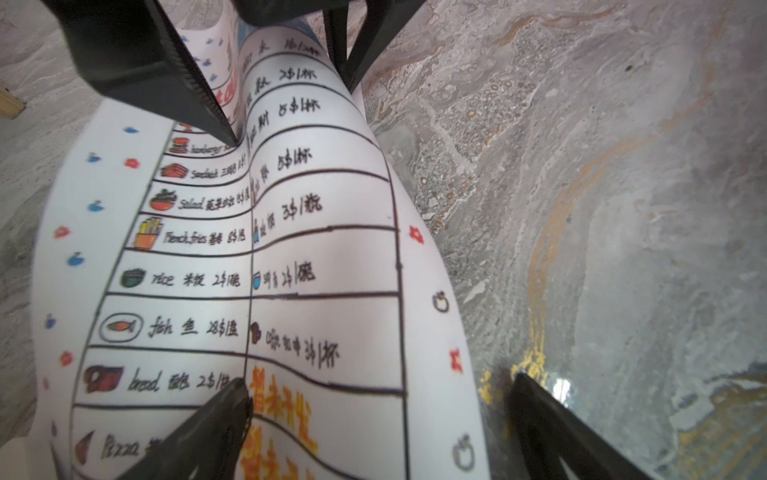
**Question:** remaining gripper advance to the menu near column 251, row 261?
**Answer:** It's 3.7 centimeters.

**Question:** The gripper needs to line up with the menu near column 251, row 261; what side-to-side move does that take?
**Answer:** Roughly 5.6 centimeters to the left.

